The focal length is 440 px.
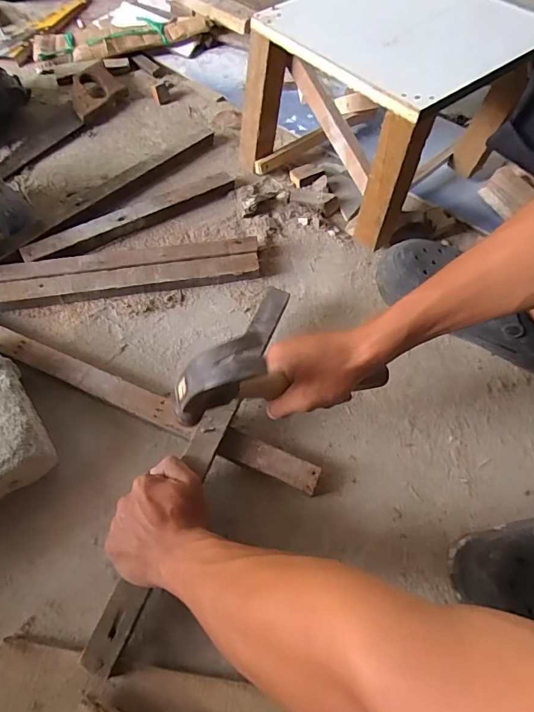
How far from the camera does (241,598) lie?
0.785 feet

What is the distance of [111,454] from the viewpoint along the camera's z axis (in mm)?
494

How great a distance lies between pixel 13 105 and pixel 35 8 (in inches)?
17.52

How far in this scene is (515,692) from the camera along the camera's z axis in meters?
0.140

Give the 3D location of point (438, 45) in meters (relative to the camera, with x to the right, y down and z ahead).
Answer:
(0.220, -0.403, 0.577)

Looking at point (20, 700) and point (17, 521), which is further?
point (17, 521)

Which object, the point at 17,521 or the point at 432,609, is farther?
the point at 17,521

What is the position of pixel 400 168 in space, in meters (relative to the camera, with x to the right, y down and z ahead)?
(0.157, -0.223, 0.529)

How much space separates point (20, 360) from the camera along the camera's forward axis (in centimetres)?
52.2

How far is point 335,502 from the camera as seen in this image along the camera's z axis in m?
0.492

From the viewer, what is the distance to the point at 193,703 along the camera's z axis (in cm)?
38.6

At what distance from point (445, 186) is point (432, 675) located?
752 mm

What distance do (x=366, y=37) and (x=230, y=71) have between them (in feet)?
1.361

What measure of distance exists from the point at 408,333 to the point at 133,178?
530 mm

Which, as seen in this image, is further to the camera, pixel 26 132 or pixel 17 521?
pixel 26 132

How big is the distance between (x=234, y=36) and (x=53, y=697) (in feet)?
3.525

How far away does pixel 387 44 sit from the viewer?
0.543m

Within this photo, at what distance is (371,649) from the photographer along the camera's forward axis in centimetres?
16.5

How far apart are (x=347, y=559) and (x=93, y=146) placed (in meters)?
0.745

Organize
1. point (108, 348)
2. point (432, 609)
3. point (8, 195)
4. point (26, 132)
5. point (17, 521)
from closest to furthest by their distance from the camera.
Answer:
point (432, 609) < point (17, 521) < point (108, 348) < point (8, 195) < point (26, 132)

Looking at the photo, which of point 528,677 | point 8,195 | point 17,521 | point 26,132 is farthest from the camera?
point 26,132

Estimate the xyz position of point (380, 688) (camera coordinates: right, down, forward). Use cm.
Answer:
(3.9, 11.7, 15.8)

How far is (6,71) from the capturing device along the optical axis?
0.786 metres
